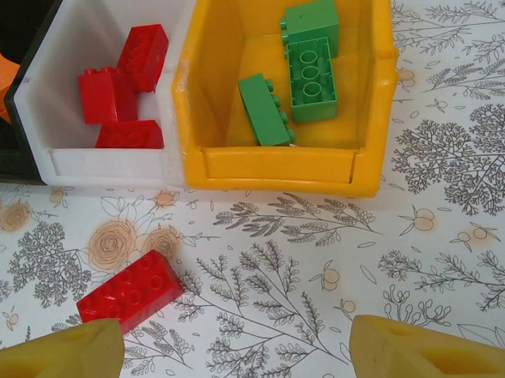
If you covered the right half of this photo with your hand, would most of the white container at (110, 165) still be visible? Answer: yes
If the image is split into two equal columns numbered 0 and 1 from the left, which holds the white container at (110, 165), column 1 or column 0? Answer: column 0
